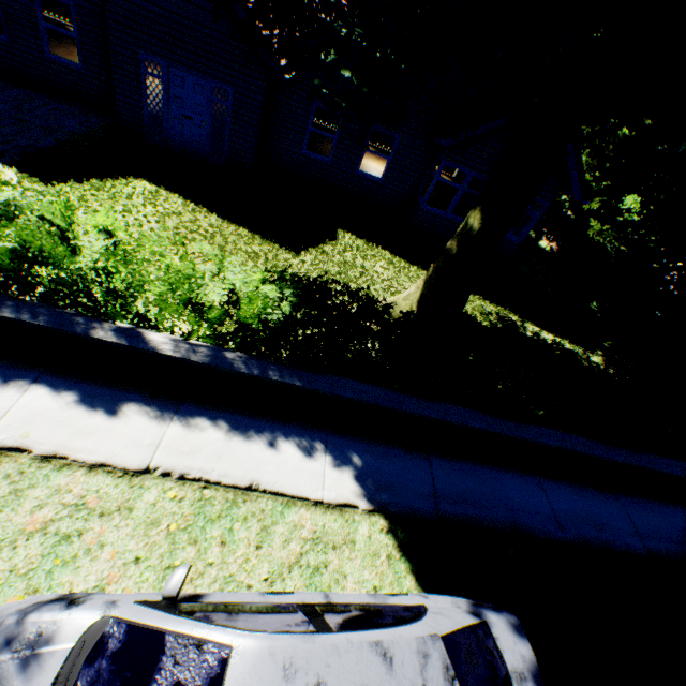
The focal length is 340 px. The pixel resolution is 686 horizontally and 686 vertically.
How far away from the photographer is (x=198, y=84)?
390 inches

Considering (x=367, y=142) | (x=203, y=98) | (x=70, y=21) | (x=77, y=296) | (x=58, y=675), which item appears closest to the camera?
(x=58, y=675)

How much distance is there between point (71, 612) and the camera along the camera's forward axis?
2.46m

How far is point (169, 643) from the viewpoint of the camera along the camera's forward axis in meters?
2.30

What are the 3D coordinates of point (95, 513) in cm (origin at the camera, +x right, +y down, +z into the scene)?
(-269, 186, 373)

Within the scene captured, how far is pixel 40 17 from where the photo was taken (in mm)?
9828

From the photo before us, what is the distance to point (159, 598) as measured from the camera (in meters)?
2.68

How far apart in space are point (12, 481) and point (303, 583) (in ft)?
11.0

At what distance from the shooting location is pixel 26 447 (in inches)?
156

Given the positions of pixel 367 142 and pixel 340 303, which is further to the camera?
pixel 367 142

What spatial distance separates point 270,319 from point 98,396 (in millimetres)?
2545

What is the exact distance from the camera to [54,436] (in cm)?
412

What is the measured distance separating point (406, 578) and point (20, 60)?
17.0 m

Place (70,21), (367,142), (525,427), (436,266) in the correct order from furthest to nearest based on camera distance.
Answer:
(70,21)
(367,142)
(436,266)
(525,427)

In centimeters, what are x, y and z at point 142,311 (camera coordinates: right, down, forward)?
(-353, -56, 603)

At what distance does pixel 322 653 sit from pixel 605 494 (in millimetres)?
6580

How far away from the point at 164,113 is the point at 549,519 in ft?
46.0

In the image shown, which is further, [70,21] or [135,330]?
[70,21]

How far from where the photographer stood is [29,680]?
86.2 inches

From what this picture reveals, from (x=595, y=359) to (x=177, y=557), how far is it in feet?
38.6

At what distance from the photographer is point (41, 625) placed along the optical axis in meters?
2.39

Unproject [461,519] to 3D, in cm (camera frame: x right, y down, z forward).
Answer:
(177, 263, 512)

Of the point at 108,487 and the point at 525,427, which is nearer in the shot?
the point at 108,487
